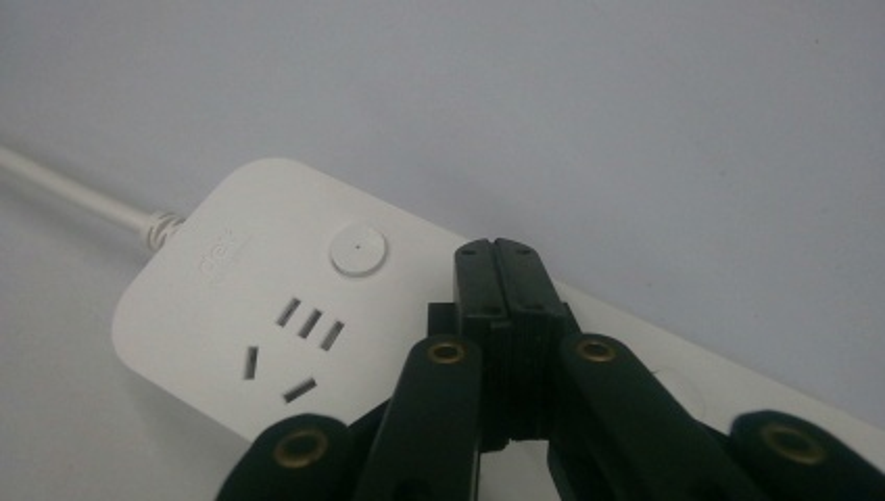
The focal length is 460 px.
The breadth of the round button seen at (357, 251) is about 1.4 cm.
